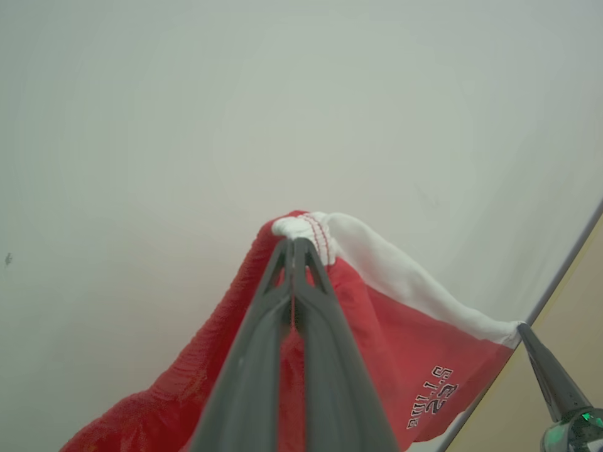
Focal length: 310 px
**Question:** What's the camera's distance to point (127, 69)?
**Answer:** about 21.1 centimeters

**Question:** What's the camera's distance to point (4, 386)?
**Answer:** about 21.7 centimeters

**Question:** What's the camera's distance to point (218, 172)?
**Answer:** about 27.1 centimeters

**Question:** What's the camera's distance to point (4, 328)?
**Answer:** about 20.7 centimeters

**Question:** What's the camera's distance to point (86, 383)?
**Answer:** about 25.7 centimeters

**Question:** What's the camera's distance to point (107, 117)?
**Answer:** about 21.0 centimeters

